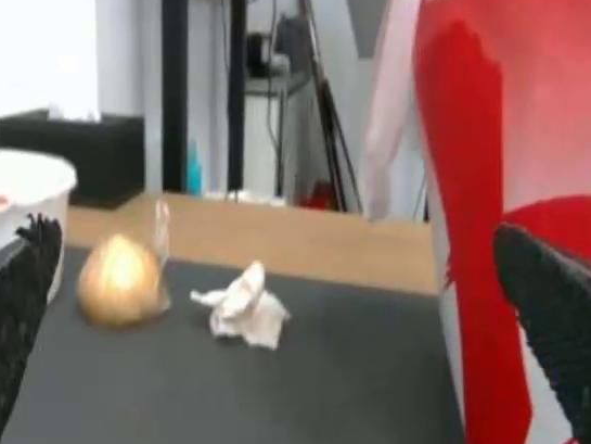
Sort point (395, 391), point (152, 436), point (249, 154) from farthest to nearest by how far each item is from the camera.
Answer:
point (249, 154) → point (395, 391) → point (152, 436)

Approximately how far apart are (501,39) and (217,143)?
4.472ft

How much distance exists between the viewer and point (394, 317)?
543 mm

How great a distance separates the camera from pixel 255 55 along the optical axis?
214.1 centimetres

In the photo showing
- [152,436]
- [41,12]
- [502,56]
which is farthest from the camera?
[41,12]

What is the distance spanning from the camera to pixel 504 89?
263 millimetres

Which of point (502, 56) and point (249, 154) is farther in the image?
point (249, 154)

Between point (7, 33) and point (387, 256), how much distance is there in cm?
70.5

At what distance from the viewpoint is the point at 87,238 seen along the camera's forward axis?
0.677 m

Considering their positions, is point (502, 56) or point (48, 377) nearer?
point (502, 56)

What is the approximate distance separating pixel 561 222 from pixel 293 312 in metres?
0.322

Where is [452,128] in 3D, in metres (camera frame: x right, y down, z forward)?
(0.085, -0.038, 0.299)

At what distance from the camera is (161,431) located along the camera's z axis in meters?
0.363

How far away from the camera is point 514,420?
0.270 meters

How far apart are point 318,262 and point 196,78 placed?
33.01 inches

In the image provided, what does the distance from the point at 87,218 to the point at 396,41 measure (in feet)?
1.896

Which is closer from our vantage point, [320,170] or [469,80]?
[469,80]

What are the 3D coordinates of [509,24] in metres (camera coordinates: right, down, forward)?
(0.099, -0.069, 0.260)

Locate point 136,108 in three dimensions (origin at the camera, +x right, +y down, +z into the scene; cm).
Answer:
(-31.6, -17.0, 102.2)

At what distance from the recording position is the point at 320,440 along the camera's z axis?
372 mm

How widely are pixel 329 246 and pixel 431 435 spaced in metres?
0.344

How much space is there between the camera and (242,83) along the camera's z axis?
153.1cm

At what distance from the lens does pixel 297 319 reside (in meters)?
0.522
